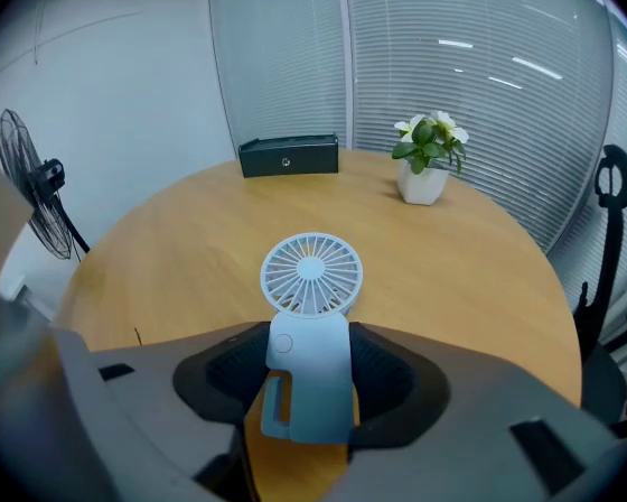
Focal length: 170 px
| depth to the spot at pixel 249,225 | 297 millimeters |
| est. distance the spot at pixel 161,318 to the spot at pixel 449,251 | 410 millimeters |
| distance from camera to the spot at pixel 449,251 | 225 millimeters |
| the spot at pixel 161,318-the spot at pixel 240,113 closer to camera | the spot at pixel 161,318 |
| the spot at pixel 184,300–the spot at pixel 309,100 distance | 1022 millimeters |
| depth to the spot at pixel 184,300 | 179 millimeters |
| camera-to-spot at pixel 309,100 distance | 708 millimeters |
